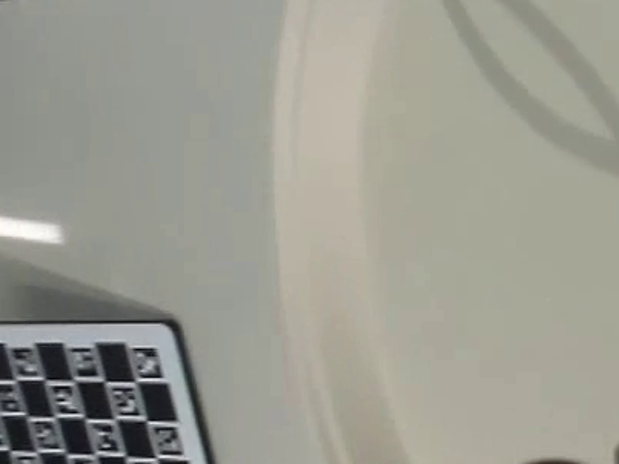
As seen in the photo, which lies farther from the camera: the surface at x=76, y=22 or the surface at x=535, y=143?
(a) the surface at x=76, y=22 (b) the surface at x=535, y=143
(a) the surface at x=76, y=22
distance from camera to the surface at x=589, y=48?
(a) 0.208 meters (b) 0.379 meters (c) 0.689 meters
(a) 0.208 meters
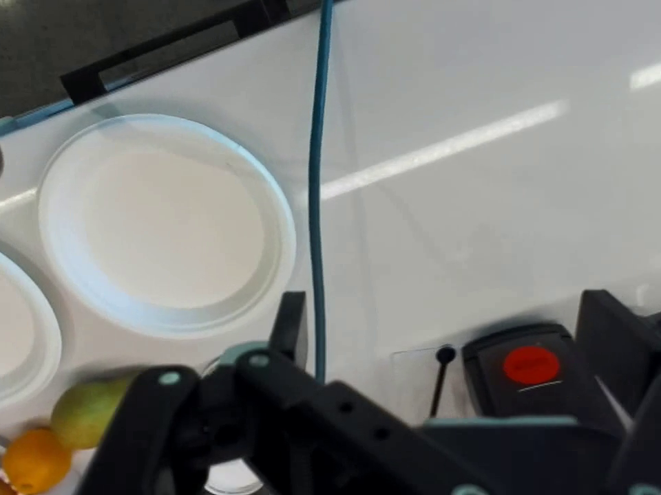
distance from camera to the orange near x=37, y=460?
(a) 0.280 meters (b) 0.546 meters
(b) 0.546 meters
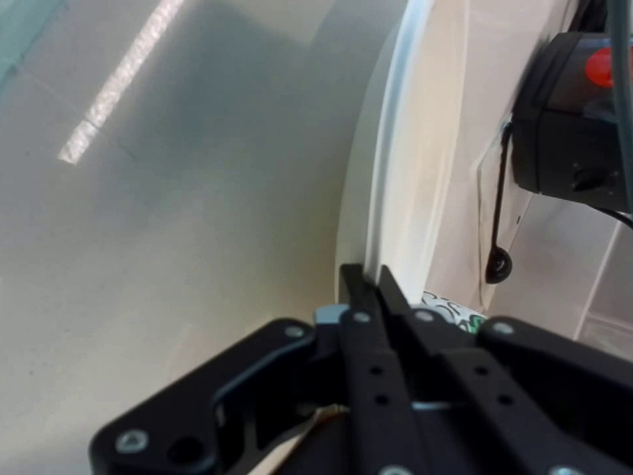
distance from camera to the surface at x=326, y=68?
(a) 0.214 meters (b) 0.108 meters (c) 0.055 meters (d) 0.028 meters
(a) 0.214 meters
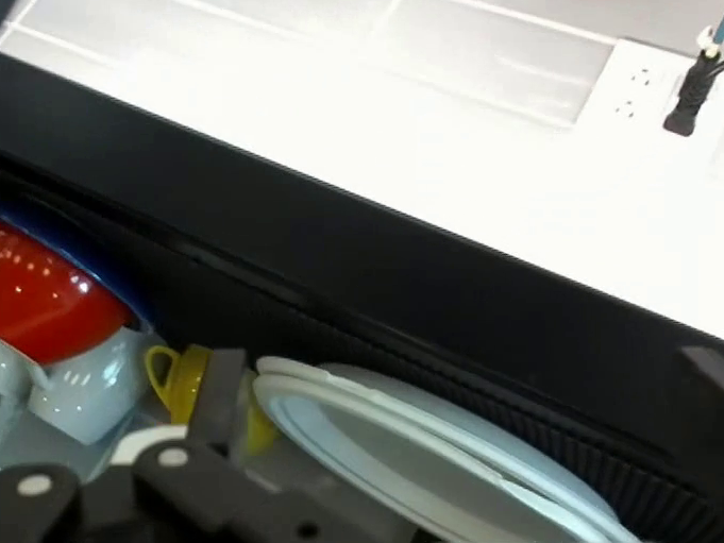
distance from camera to the red cup near x=36, y=293?
(a) 0.404 meters (b) 0.711 meters
(a) 0.404 meters
